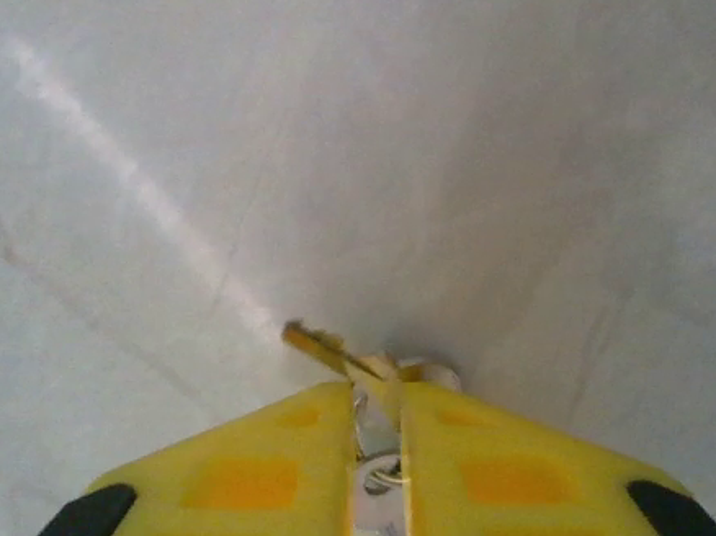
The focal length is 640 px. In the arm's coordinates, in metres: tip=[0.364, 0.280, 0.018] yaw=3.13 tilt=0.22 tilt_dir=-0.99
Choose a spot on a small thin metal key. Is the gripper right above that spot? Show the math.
Small thin metal key: pixel (322, 347)
Spot straight below the gripper: (380, 409)
Error right in the picture ≈ -0.008 m
Error up in the picture ≈ 0.009 m
Picture right, in the arm's axes = (cos(yaw), sin(yaw)) = (cos(3.13), sin(3.13)) = (-1.000, 0.012)
Picture up, in the arm's axes = (-sin(yaw), cos(yaw)) = (-0.012, -1.000)
Move = error right × picture right + error up × picture up = -0.008 × (-1.000, 0.012) + 0.009 × (-0.012, -1.000) = (0.008, -0.009) m
Target = tip + move = (0.364, 0.280) + (0.008, -0.009) = (0.372, 0.271) m
Length of the move = √(0.008² + (-0.009)²) = 0.012 m
Lined up (within 0.02 m)? 0.012 < 0.02, so yes
